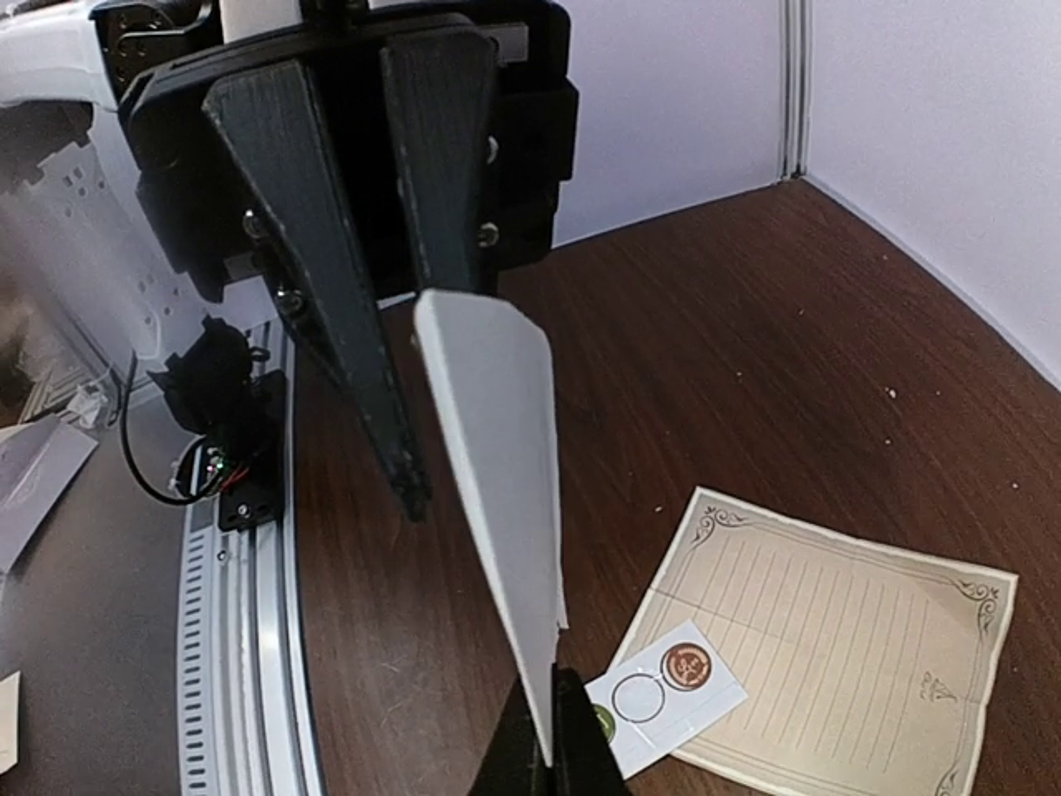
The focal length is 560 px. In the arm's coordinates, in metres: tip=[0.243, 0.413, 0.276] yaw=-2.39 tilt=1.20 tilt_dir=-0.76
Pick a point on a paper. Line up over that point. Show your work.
Paper: pixel (657, 700)
Spot straight below the gripper: (620, 791)
Offset right in the image ≈ 0.026 m
Offset up in the image ≈ 0.056 m
Image right, in the arm's axes = (cos(yaw), sin(yaw)) = (cos(-2.39), sin(-2.39)) = (-0.731, -0.683)
Image up, in the arm's axes = (-sin(yaw), cos(yaw)) = (0.683, -0.731)
Move = offset right × image right + offset up × image up = 0.026 × (-0.731, -0.683) + 0.056 × (0.683, -0.731) = (0.019, -0.059) m
Goal = tip + move = (0.243, 0.413) + (0.019, -0.059) = (0.262, 0.354) m
Length of the move = √(0.019² + (-0.059)²) = 0.062 m
Already lined up (within 0.02 m)? 0.062 ≥ 0.02, so no
